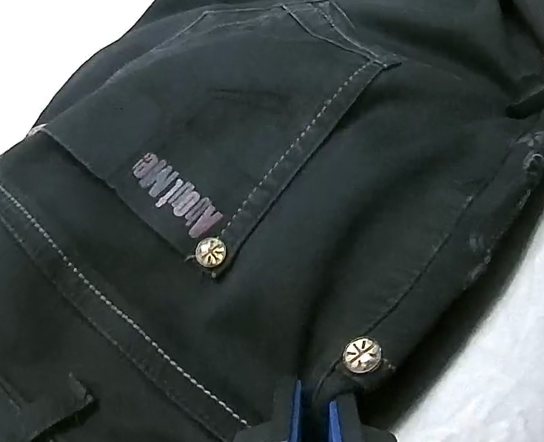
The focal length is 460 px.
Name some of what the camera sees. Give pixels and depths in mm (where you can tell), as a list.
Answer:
- black denim pants [247, 155]
- star-stamped metal rivet [363, 355]: 119 mm
- white-sheeted bed [530, 318]

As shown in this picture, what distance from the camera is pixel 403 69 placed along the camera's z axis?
17.1cm

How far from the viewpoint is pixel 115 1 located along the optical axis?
1.183 feet

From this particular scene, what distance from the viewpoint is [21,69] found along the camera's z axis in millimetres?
338

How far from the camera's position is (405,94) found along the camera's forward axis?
0.547 feet
